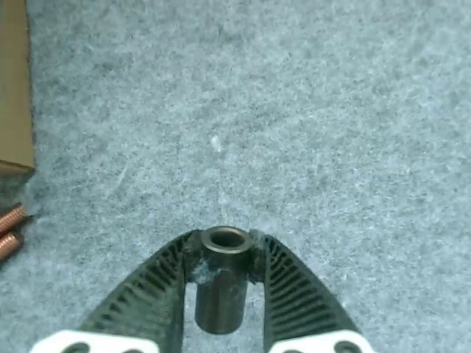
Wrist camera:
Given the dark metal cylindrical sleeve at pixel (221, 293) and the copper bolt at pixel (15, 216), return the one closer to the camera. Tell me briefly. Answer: the dark metal cylindrical sleeve
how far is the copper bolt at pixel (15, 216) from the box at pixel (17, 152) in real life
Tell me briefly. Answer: Around 3.5 cm.
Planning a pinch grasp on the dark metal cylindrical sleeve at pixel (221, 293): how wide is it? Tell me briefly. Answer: Best guess: 1.6 cm.
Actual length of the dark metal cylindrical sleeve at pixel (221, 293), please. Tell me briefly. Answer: It's about 3.8 cm long.
